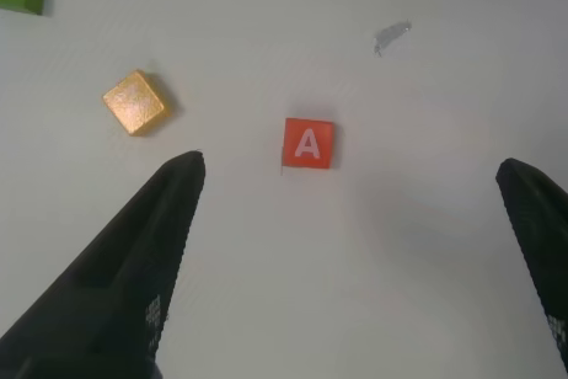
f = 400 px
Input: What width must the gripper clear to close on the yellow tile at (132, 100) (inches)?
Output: Looks like 1 inch.
